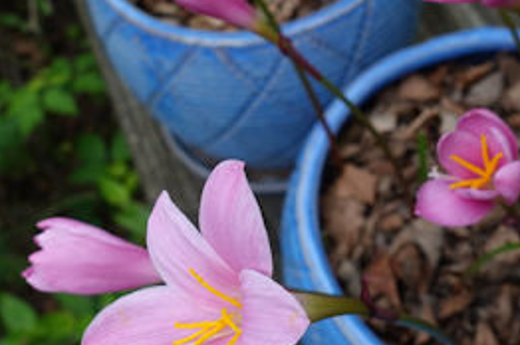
- What is the depth value of the blue glazed planter near (241, 62)?
1) 59.4 cm
2) 41.5 cm
3) 85.1 cm
- 1
- the depth at the pink rain lily bloom near (86, 260)?
1) 8.1 cm
2) 17.8 cm
3) 39.0 cm
4) 85.4 cm
- 3
- Would you say the pink flower petal near (141, 334) or the spot at pixel (302, 203) is farther from the camera?
1) the spot at pixel (302, 203)
2) the pink flower petal near (141, 334)
- 1
- Let me know how far beyond the green flower stem near (362, 310) the spot at pixel (401, 292) sits along the viewing direction.
1) 26.4 cm
2) 14.2 cm
3) 48.9 cm
4) 90.8 cm
- 2
- Tell me how far into the scene the spot at pixel (217, 50) sits, measured from the camera.
1) 58.9 cm
2) 108.9 cm
3) 31.9 cm
4) 17.3 cm
- 1
- What is the distance between the camera and the spot at pixel (183, 181)?
1) 51.8 cm
2) 114.0 cm
3) 76.9 cm
- 3
- Taking depth into account, what's the distance between the pink rain lily bloom near (86, 260) and the spot at pixel (401, 292)?
1) 29.0 cm
2) 19.5 cm
- 2
